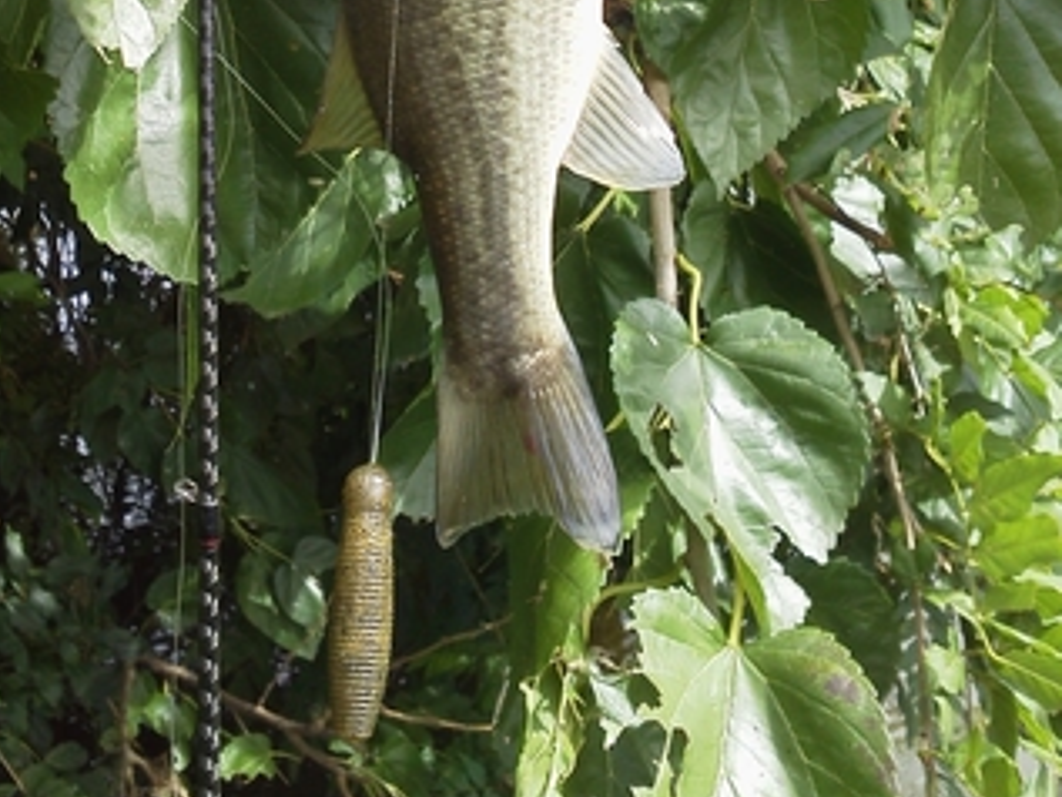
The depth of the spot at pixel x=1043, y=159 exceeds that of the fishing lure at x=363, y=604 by 0.150 metres.
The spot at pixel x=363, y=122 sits 0.671 metres from the camera.
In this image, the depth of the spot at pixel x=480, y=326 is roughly 0.676 metres.
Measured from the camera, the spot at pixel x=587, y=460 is 0.672 metres away.
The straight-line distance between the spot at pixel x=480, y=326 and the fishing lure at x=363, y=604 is 0.091 metres.
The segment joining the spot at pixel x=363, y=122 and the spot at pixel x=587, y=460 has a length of 0.105 metres.
